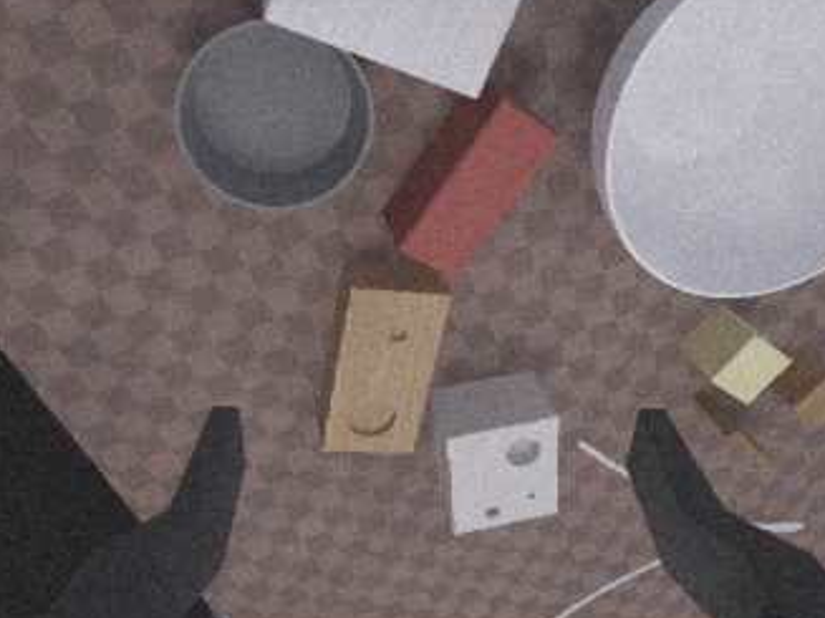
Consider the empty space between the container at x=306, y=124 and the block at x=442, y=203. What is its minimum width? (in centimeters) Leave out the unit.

3.2

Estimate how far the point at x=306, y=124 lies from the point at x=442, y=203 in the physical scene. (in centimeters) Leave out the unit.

6.9

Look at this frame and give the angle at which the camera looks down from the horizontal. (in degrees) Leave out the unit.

56

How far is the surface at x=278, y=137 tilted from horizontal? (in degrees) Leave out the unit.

0

